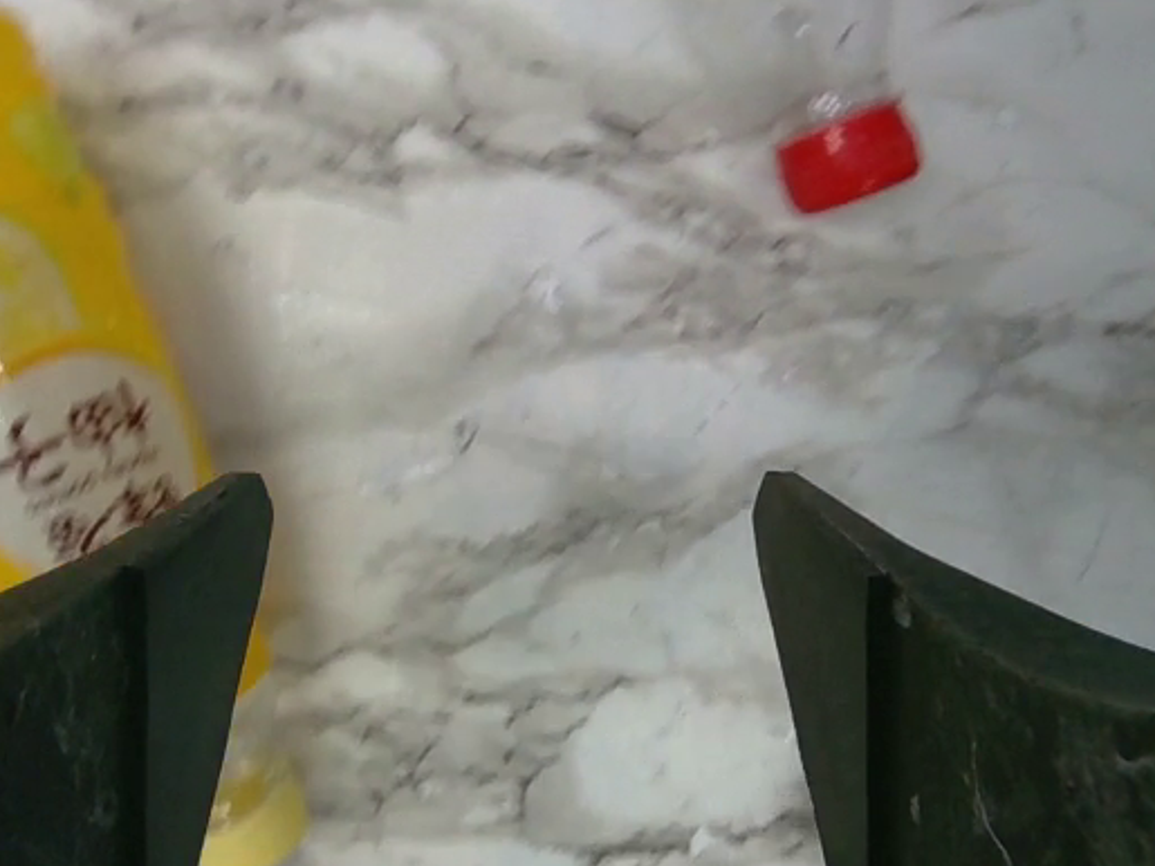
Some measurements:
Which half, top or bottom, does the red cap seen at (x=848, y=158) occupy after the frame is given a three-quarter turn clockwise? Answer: Top
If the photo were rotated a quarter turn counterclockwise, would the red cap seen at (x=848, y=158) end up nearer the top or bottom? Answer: Top
